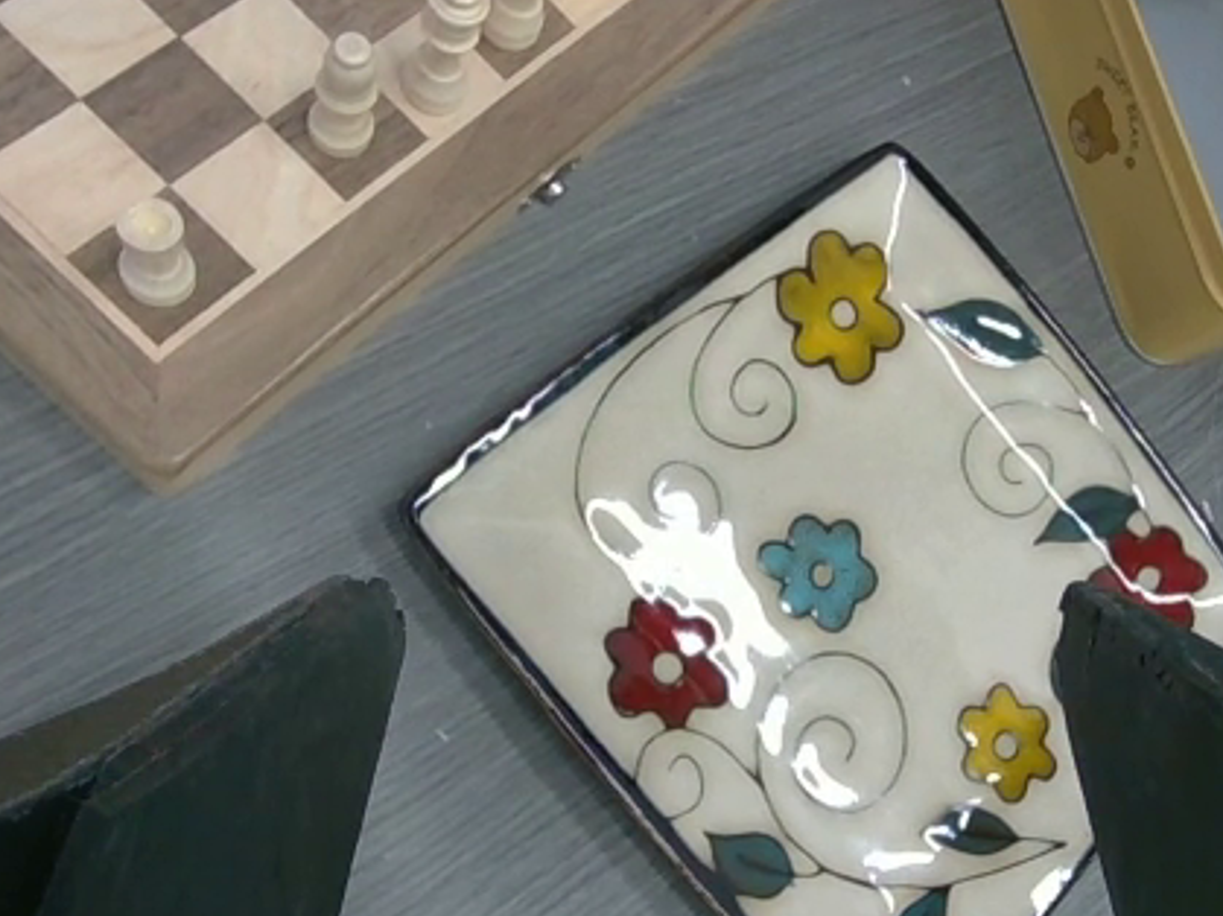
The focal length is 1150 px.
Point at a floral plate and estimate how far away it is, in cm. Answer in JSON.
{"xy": [777, 544], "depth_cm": 34.4}
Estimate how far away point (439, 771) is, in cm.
30.2
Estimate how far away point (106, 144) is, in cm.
28.3
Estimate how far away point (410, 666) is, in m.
0.30
